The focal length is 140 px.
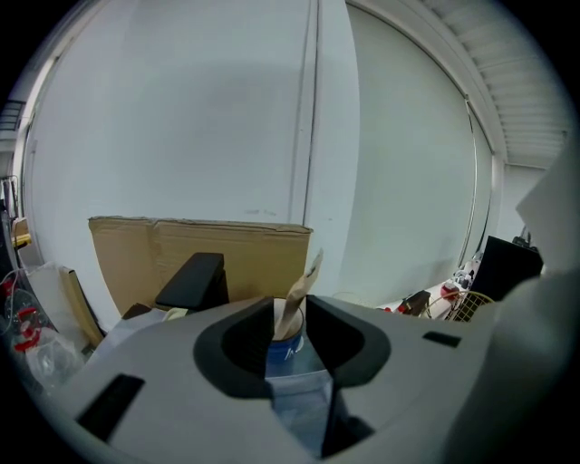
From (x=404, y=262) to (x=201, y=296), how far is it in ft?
2.924

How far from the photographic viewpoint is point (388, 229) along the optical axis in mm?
545

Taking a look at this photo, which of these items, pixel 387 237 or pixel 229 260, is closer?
pixel 229 260

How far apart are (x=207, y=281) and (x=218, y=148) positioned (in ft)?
0.788

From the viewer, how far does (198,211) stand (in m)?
0.246

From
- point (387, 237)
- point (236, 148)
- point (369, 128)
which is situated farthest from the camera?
point (387, 237)

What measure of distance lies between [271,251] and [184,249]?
175 mm

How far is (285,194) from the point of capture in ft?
0.867

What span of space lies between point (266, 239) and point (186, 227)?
0.521 ft

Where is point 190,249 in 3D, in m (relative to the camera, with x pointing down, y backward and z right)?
(0.034, -0.230, -0.196)

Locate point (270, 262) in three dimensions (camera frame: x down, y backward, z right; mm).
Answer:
(59, -259, -41)

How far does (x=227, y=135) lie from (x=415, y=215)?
2.761ft

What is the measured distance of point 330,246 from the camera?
0.282 m

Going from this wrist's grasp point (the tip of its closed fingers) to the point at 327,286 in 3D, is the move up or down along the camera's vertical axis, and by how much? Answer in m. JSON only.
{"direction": "down", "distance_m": 0.077}

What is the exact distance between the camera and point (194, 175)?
22.6 centimetres

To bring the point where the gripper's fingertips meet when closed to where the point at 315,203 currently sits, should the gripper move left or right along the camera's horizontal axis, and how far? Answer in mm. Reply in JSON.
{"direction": "right", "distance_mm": 39}

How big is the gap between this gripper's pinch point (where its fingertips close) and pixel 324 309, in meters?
0.037

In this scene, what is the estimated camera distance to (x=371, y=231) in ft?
1.730

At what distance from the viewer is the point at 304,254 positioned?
26.4 centimetres

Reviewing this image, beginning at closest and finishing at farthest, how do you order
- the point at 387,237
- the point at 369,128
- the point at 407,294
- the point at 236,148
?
the point at 236,148, the point at 369,128, the point at 387,237, the point at 407,294

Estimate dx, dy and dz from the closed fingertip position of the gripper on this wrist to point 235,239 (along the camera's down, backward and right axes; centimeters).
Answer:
(-3.9, -13.0, -11.2)

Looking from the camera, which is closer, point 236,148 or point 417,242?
point 236,148

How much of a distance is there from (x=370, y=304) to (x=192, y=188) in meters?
0.912

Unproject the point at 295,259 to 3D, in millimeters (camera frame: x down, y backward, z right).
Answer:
(54, -265, 9)

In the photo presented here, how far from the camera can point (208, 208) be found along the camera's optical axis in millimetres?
248

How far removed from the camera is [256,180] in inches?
9.83
